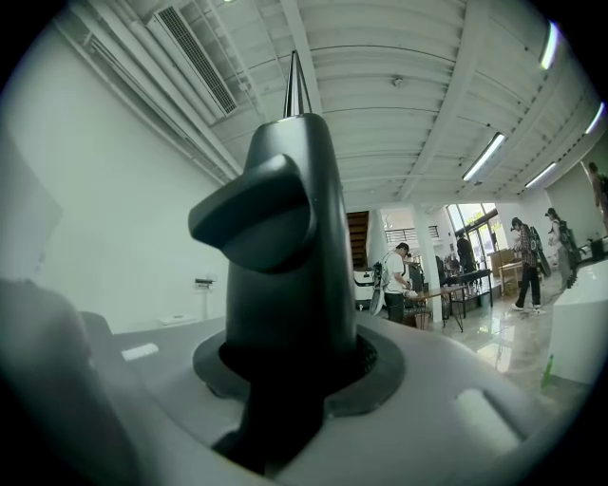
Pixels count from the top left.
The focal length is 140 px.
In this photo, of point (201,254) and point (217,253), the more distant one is point (217,253).
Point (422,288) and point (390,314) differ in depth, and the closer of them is point (390,314).
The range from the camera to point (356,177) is 2.4 metres.
